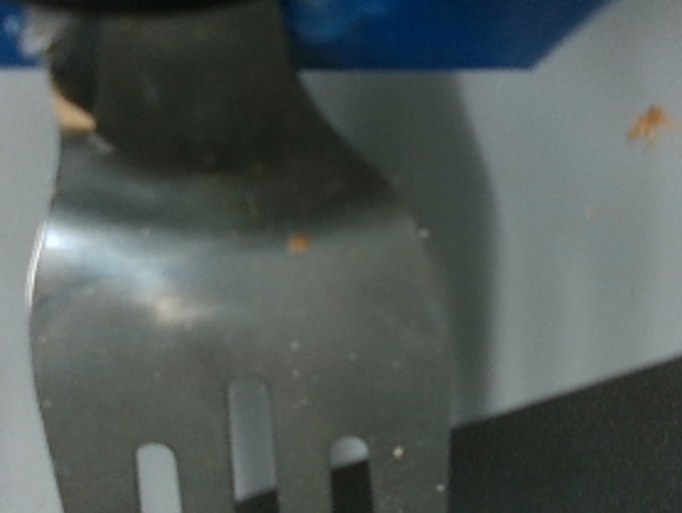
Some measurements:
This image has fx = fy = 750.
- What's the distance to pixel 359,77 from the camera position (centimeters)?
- 9.6 centimeters.
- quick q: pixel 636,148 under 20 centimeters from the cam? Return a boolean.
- True
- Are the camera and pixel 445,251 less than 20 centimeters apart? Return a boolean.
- True
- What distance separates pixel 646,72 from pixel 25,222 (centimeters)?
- 8.5 centimeters.
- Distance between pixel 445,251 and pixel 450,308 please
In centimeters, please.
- 1.0 centimeters.
